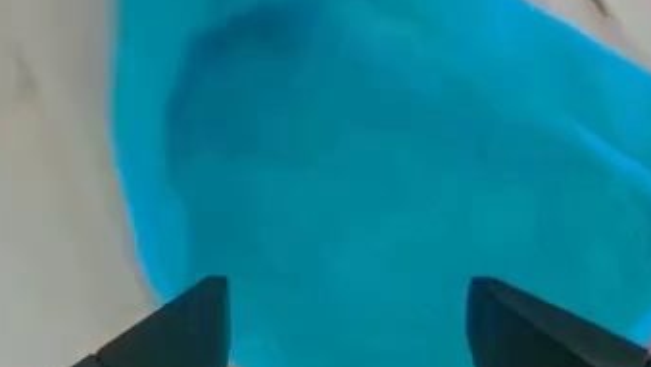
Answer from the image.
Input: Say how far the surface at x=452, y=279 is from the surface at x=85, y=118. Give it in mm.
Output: about 129 mm
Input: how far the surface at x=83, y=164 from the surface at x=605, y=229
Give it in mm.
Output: about 165 mm
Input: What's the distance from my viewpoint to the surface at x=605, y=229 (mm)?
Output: about 190 mm
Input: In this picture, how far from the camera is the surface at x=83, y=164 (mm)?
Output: about 200 mm
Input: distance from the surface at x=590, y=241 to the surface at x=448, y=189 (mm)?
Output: about 45 mm
